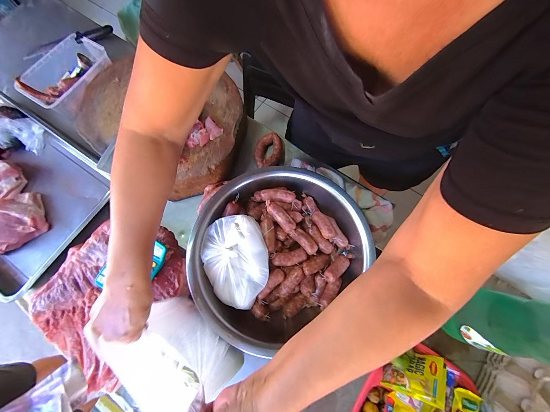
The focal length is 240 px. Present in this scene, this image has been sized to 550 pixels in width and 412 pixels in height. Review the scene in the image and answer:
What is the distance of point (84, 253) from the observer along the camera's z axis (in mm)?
585

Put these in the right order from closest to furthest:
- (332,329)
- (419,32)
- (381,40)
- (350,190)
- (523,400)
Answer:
(419,32) < (381,40) < (332,329) < (523,400) < (350,190)

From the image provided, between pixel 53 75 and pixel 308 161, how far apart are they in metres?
0.828

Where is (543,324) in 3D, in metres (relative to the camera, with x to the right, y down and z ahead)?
(0.283, 0.125, 0.252)

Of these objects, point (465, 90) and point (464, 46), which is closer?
point (464, 46)

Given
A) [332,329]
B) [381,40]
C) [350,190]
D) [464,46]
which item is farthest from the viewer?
[350,190]

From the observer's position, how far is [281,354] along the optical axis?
0.911ft

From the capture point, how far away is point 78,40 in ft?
2.467

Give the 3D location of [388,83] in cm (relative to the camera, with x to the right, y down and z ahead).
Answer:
(11.4, -12.2, 23.9)

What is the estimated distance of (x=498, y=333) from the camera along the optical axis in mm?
291

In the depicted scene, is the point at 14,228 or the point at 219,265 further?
the point at 14,228

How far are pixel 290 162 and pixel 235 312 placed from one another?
1.425ft

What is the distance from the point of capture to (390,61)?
8.51 inches

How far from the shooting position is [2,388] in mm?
690

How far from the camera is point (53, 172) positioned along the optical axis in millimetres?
707

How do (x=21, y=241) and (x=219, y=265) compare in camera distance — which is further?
(x=21, y=241)

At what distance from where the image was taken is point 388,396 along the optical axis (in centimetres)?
35.6

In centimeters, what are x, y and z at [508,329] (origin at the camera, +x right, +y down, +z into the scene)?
(27.7, 14.7, 28.3)

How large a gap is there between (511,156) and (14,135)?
1075mm

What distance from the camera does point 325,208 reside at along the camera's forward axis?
0.595 meters

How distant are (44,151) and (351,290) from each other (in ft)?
3.063

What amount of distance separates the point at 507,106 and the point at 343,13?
0.143 m

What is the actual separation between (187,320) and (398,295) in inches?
15.38
